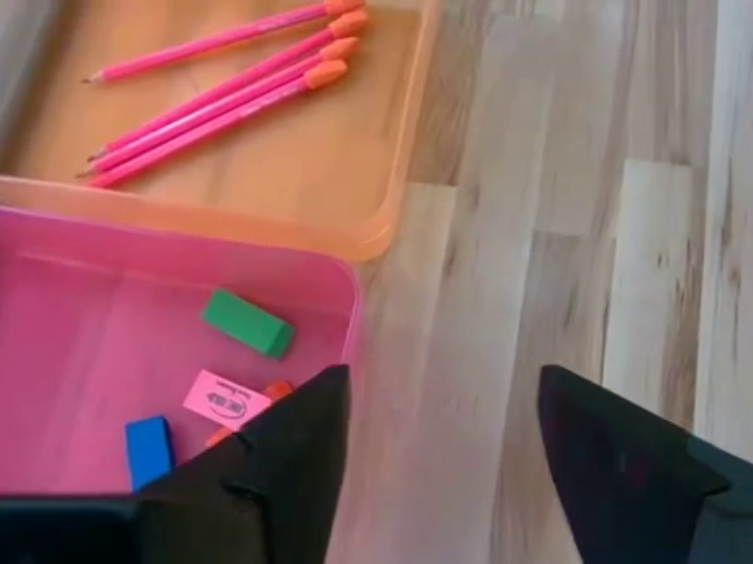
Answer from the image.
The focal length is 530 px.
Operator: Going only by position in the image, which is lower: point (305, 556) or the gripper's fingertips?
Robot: point (305, 556)
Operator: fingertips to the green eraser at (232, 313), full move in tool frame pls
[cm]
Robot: 10.2 centimetres to the left, 4.7 centimetres down, 16.3 centimetres forward
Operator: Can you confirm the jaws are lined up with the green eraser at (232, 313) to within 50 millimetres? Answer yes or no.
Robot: no
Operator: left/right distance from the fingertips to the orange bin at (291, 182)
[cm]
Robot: 7.6 centimetres to the left
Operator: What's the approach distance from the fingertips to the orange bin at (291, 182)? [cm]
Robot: approx. 21.1 centimetres
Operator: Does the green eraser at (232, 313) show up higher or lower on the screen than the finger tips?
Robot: higher
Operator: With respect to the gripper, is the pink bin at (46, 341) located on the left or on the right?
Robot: left
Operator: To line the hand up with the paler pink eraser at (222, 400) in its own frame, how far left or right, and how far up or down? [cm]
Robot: 10.1 centimetres to the left, 8.1 centimetres down
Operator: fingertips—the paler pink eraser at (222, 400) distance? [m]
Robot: approx. 0.186 metres
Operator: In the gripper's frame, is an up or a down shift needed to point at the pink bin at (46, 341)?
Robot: down
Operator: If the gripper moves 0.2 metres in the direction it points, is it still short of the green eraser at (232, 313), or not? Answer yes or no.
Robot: no
